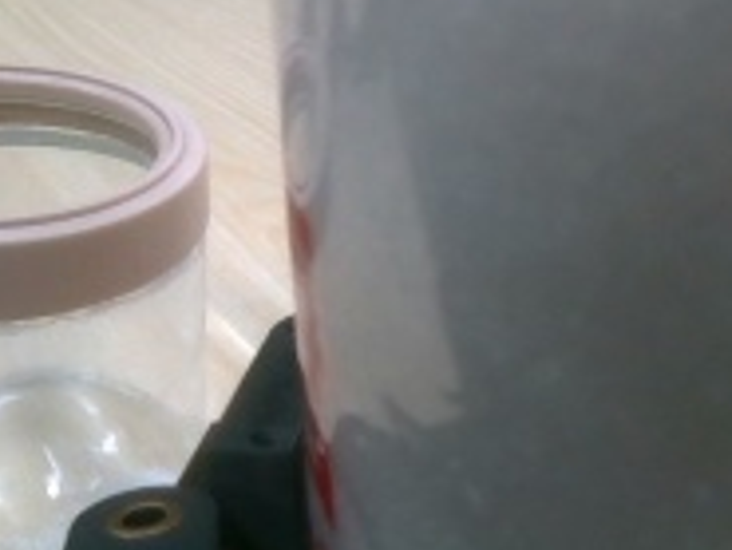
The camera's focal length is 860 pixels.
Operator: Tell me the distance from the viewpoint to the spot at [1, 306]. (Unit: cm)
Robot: 15.0 centimeters
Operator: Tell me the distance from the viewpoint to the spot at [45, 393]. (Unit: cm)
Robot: 16.7 centimeters
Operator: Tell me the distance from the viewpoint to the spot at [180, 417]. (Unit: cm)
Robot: 19.9 centimeters
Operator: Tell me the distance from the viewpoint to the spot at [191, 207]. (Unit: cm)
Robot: 17.3 centimeters
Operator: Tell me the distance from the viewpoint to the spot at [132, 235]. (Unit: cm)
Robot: 15.8 centimeters
